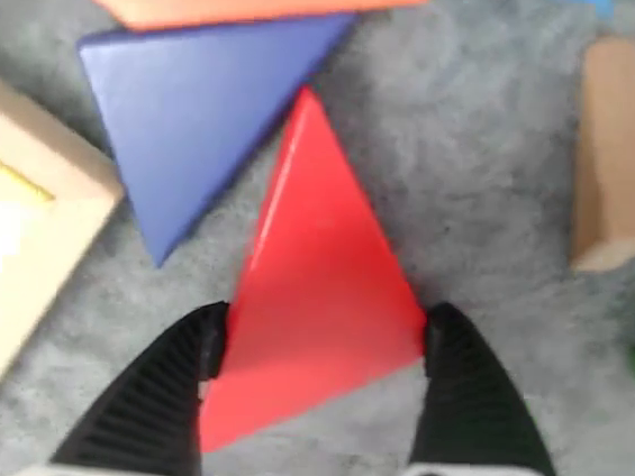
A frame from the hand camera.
Query: What's the depth of pixel column 333, row 236 in this frame?
Result: Around 3.9 inches
Query: Depth estimate for pixel column 465, row 454, please.
Result: Around 3.1 inches
Query: quick q: pixel column 535, row 223 under 2.2 inches from the cam? Answer yes or no.
Result: No
Query: Determine whether pixel column 293, row 388 is positioned at a distance of less than 12 inches from the camera. Answer yes or no.
Result: Yes
Query: Distance of pixel column 562, row 276 from the lens?
Result: Around 4.3 inches
Query: i need the depth for pixel column 556, row 17
Result: Around 3.3 inches
